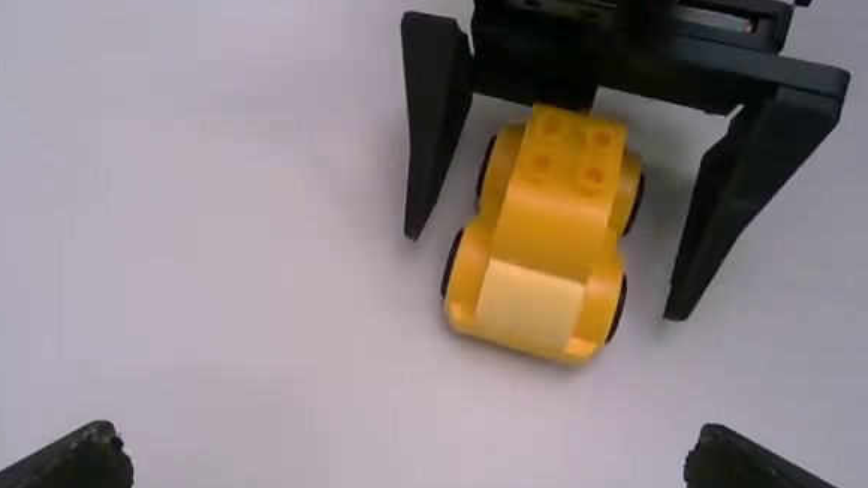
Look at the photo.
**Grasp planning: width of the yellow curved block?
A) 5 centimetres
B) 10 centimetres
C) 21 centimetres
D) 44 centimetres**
A

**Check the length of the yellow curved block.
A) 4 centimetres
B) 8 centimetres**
B

